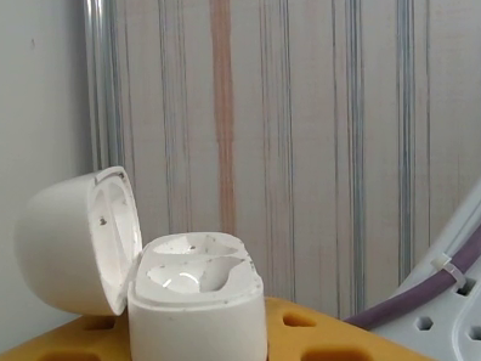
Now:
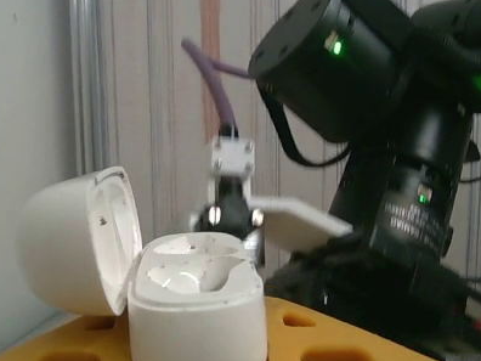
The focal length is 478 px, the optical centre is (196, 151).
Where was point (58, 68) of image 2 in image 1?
[75, 90]
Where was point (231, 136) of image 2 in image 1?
moved
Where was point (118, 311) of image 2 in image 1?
on the gripper
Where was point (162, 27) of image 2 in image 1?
[174, 48]
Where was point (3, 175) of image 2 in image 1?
[23, 195]
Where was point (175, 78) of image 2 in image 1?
[188, 97]
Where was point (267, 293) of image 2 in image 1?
moved
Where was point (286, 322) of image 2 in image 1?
on the gripper
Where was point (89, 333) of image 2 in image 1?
on the gripper
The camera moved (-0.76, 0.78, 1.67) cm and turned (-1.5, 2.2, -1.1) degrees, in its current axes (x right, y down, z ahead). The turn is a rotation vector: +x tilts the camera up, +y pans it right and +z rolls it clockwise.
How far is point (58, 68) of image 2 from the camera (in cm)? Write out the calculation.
Match in image 1: (75, 90)
Lens distortion: small
Without the rotation = (75, 90) rotated by (1.5, -2.2, 1.1) degrees = (56, 74)
Shift in y = 74 − 68 = 6 px, too small to triangulate
Estimated depth ≈ 94.5 cm
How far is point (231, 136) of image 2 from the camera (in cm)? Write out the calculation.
Match in image 1: it moved, so can't triangulate
Estimated depth ≈ 21.0 cm
